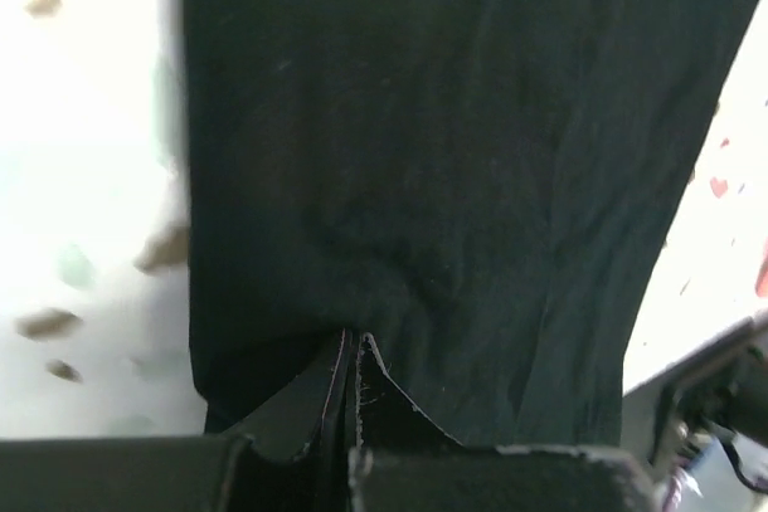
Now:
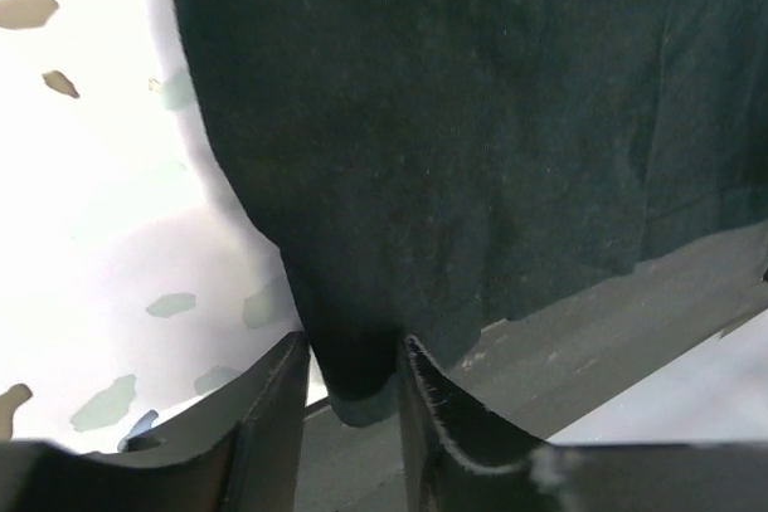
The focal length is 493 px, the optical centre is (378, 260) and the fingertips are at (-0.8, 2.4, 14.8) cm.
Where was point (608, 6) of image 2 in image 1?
[507, 281]
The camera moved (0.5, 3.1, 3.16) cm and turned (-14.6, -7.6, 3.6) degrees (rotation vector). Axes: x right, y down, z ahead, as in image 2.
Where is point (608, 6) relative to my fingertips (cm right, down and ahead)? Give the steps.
Same point in image 1: (507, 281)
Lens distortion: small
Corrected for the turn = (507, 281) rotated by (14.6, 7.6, -3.6) degrees = (581, 141)
Parallax in y = 141 - 6 = 135 px
Pixels from centre = 141 - 260 = -119 px
Depth = (focal length * move down - pixels from centre * move ahead) / parallax = (493 * 3.1 - (-119) * 3.16) / 135 = (1528.3 - (-376.04)) / 135 = 1904.34 / 135 = 14.1 cm
Right of the camera: about 6.7 cm
Down from the camera: about -7.4 cm
From the fingertips = (right, down, depth) - fingertips = (6.7, -7.4, 14.1) - (-0.8, 2.4, 14.8) = (7.5, -9.8, -0.7) cm
If I closed now, would that point be between the fingertips? no
